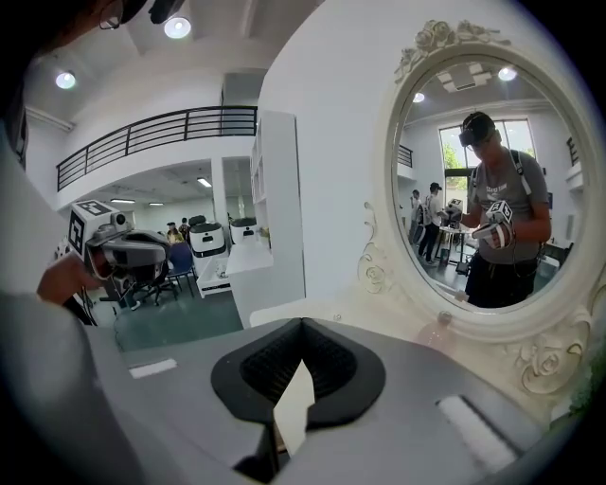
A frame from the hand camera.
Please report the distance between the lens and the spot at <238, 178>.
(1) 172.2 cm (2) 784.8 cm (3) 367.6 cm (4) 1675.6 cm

(3)

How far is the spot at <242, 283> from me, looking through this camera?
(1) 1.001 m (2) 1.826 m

(1)

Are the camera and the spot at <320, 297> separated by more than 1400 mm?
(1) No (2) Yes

(1)

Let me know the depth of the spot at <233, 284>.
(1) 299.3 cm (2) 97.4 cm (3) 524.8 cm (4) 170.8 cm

(2)

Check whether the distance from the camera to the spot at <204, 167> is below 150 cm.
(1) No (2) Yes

(1)

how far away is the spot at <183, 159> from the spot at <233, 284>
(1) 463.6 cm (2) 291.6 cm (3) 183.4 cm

(2)

